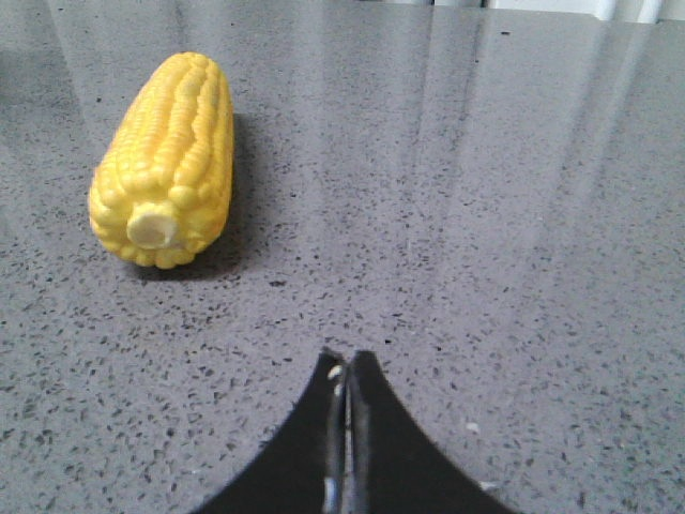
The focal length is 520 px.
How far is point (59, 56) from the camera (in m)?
0.405
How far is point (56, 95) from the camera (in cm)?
34.4
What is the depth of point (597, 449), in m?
0.155
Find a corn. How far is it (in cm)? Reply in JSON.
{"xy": [166, 155], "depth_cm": 18.7}
